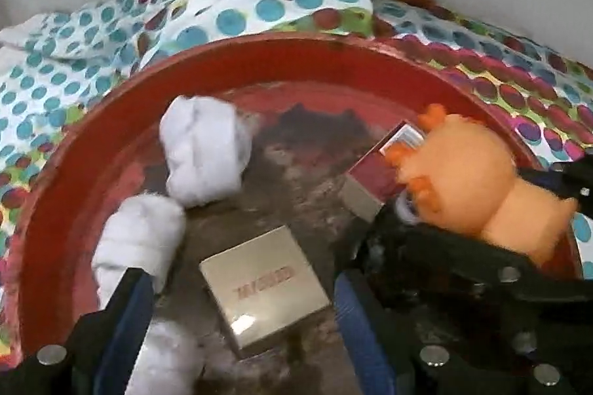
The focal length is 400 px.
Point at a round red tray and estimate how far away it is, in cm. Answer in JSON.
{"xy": [250, 50], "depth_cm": 27.0}
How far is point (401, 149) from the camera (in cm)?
14.7
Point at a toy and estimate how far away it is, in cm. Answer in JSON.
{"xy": [478, 175], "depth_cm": 12.6}
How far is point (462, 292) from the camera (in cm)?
12.2
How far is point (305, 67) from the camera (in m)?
0.283
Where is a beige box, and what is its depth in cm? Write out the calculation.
Position in the image: (266, 293)
Edge pixels: (220, 312), (312, 266)
Size in pixels = √((312 − 220)² + (312 − 266)²) = 103 px
Physical size ≈ 4.5 cm
Depth = focal length × physical size ÷ size in pixels = 400 × 4.5 ÷ 103 = 17.5 cm
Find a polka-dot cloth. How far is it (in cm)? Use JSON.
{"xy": [0, 175], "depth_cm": 36.1}
